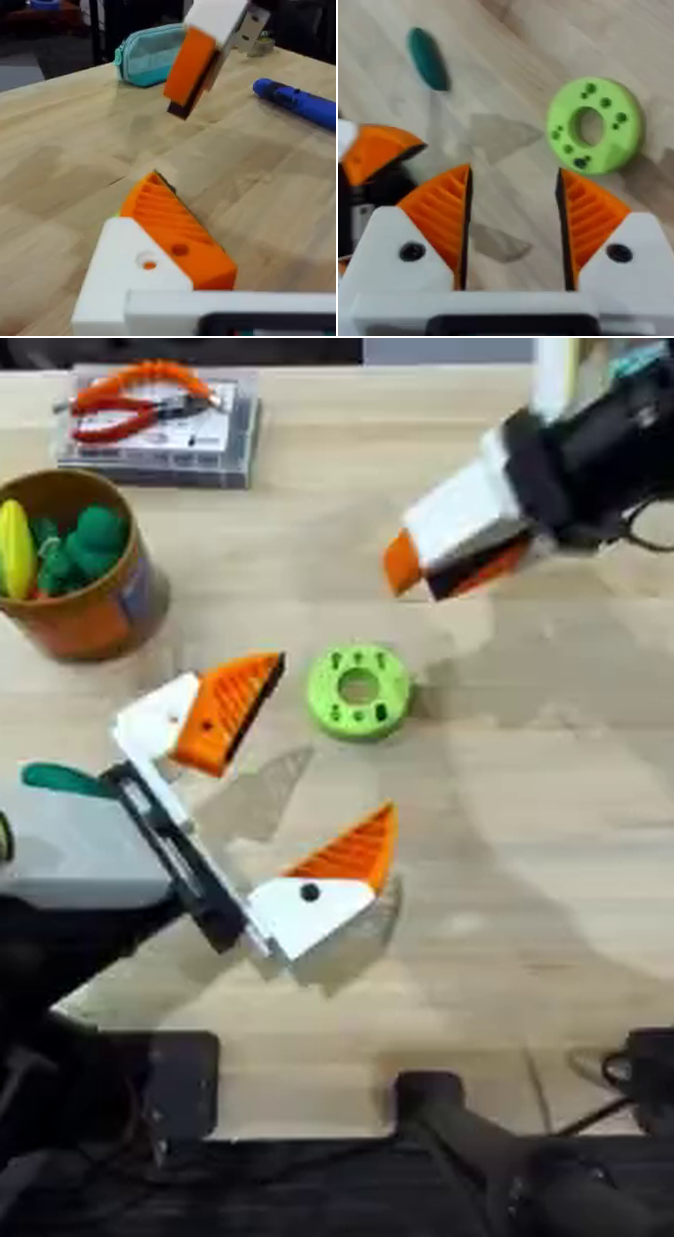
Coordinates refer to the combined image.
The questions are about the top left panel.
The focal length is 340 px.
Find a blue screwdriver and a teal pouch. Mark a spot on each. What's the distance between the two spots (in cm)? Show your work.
Blue screwdriver: at (306, 101), depth ≈ 61.8 cm
Teal pouch: at (150, 53), depth ≈ 65.9 cm
Gap in the image plane ≈ 30.7 cm
Depth gap = 65.9 − 61.8 = 4.1 cm
Total distance = √(gap in the image plane² + depth gap²) = √(30.7² + 4.1²) = 31.0 cm
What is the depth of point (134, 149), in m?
0.500
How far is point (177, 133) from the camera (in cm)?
55.0
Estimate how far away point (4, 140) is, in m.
0.478
